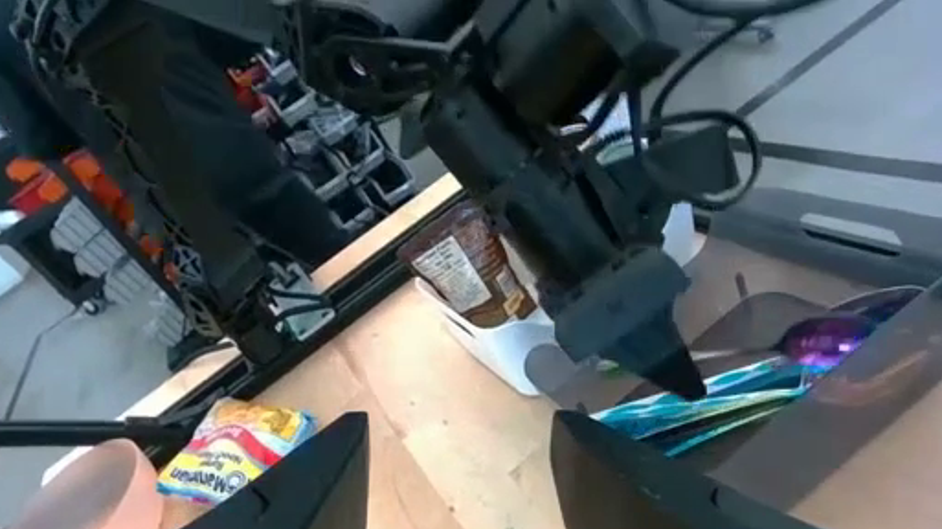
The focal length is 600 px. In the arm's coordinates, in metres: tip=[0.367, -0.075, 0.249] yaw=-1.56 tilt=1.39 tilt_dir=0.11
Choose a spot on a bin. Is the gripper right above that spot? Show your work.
Bin: pixel (885, 406)
Where the gripper would land: below the picture
Gap right in the picture ≈ 0.144 m
Gap up in the picture ≈ 0.152 m
Picture right, in the arm's axes = (cos(yaw), sin(yaw)) = (cos(-1.56), sin(-1.56)) = (0.011, -1.000)
Picture up, in the arm's axes = (-sin(yaw), cos(yaw)) = (1.000, 0.011)
Move = gap right × picture right + gap up × picture up = 0.144 × (0.011, -1.000) + 0.152 × (1.000, 0.011) = (0.154, -0.142) m
Target = tip + move = (0.367, -0.075) + (0.154, -0.142) = (0.521, -0.217) m
Distance to move = √(0.154² + (-0.142)²) = 0.209 m
Lined up (within 0.02 m)? 0.209 ≥ 0.02, so no
